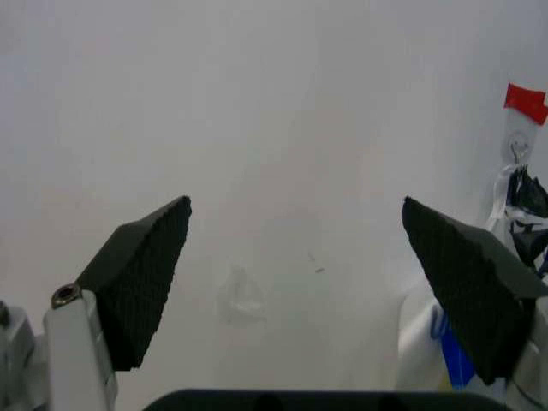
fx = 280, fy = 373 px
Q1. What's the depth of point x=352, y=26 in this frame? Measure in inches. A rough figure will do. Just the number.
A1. 15

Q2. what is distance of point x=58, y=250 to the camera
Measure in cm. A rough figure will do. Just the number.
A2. 44

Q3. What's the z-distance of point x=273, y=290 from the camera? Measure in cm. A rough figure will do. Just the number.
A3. 42

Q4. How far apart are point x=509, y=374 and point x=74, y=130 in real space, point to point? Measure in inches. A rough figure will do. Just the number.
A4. 20

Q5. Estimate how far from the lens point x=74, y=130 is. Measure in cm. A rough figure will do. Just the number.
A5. 42

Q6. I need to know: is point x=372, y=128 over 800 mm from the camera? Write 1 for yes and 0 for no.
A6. 0

